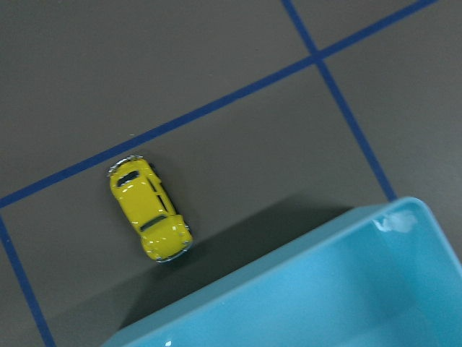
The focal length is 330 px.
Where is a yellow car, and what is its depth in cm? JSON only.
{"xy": [162, 230], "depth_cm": 31.1}
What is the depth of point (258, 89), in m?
0.347
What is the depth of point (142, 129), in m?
0.346
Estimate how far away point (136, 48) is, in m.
0.353
